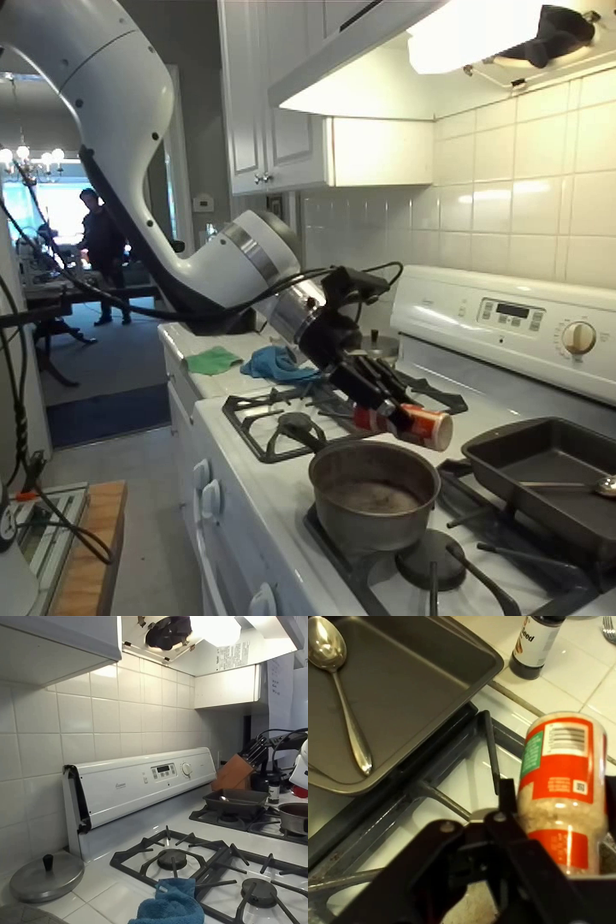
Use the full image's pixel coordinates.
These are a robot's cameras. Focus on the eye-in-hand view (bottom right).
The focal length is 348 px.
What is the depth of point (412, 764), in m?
0.336
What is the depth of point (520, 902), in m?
0.087
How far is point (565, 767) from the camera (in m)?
0.147
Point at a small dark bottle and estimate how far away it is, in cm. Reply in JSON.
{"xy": [538, 635], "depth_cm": 40.5}
